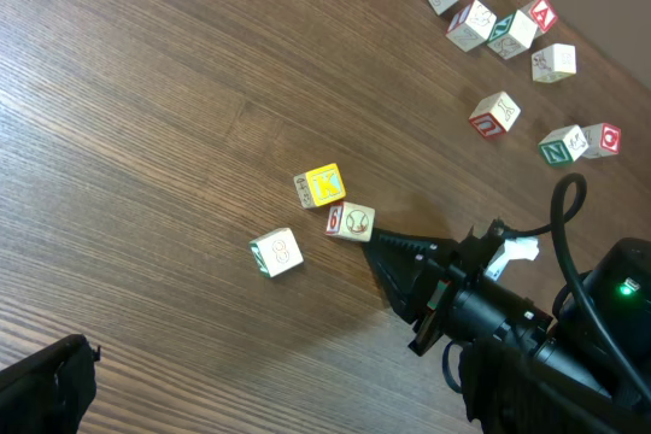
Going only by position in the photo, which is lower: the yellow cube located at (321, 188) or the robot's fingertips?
The robot's fingertips.
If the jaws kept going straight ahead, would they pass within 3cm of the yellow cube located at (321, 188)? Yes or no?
No.
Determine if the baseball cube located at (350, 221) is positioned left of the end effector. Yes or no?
No.
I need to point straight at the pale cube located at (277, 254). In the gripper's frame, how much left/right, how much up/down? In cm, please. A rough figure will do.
Left: 1cm; down: 9cm.
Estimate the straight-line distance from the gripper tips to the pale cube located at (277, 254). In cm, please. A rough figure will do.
21cm.
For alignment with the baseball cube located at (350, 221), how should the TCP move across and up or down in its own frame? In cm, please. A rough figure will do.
Right: 5cm; down: 7cm.
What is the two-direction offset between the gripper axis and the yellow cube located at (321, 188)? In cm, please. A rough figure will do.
Right: 3cm; down: 5cm.
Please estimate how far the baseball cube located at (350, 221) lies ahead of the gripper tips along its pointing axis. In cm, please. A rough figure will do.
22cm.
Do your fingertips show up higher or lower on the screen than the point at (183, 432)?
Higher.
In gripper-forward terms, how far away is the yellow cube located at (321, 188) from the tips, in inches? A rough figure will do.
9in.
